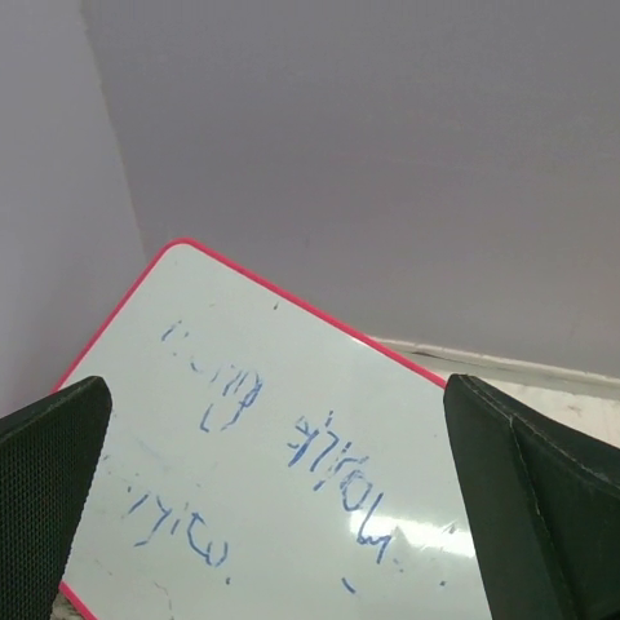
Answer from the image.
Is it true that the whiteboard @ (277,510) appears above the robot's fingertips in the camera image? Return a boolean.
False

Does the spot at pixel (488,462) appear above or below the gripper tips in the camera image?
Below

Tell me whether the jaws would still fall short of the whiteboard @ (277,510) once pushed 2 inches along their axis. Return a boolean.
True

